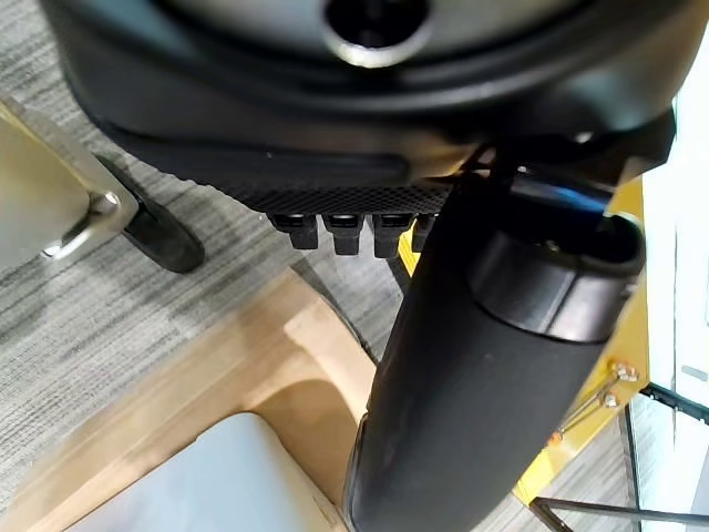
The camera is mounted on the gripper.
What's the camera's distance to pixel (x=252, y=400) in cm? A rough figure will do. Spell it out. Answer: forty-two centimetres
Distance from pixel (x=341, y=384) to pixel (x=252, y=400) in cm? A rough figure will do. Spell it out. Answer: eleven centimetres
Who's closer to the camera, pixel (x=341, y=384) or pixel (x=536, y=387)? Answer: pixel (x=536, y=387)
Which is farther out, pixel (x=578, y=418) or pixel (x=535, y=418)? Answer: pixel (x=578, y=418)
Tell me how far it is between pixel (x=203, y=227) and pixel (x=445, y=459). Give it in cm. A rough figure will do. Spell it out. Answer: fifty-four centimetres
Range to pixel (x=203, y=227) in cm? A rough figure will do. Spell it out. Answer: fifty-three centimetres
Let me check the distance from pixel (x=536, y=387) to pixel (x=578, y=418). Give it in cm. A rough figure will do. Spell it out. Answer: ninety-one centimetres
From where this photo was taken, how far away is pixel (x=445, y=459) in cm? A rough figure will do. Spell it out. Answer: nine centimetres
